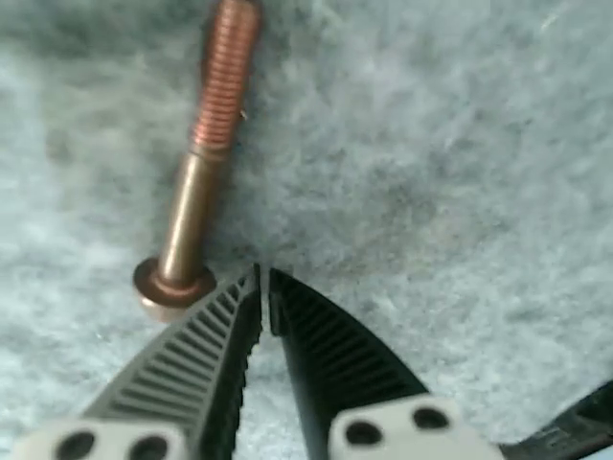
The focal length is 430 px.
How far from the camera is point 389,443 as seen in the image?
2.70 inches

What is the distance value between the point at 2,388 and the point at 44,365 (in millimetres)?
20

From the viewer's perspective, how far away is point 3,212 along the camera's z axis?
0.104 metres

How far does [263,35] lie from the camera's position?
0.090m

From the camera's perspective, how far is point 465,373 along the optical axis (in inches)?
6.40

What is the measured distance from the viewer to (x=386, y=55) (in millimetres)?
93

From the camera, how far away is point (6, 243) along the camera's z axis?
0.109m

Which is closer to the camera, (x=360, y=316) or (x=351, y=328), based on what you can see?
(x=351, y=328)

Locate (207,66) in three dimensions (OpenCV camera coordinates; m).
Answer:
(-0.021, -0.034, 0.090)

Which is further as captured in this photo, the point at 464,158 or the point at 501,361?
the point at 501,361

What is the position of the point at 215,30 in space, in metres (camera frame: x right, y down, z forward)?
(-0.018, -0.040, 0.086)

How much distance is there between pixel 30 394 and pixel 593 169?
18.5 cm

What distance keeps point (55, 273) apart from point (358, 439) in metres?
0.091

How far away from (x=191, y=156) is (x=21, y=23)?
0.040m

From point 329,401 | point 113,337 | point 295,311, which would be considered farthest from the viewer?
point 113,337

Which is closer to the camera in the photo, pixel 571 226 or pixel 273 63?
pixel 273 63

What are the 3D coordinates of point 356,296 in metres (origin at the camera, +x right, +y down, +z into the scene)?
(0.016, 0.020, 0.135)

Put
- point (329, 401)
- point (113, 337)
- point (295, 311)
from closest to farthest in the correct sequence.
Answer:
point (329, 401), point (295, 311), point (113, 337)

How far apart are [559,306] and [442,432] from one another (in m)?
0.094

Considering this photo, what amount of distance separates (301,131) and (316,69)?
1.5 cm

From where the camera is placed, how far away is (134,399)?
0.269ft

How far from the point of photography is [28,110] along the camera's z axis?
92mm

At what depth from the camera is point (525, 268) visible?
0.132 metres
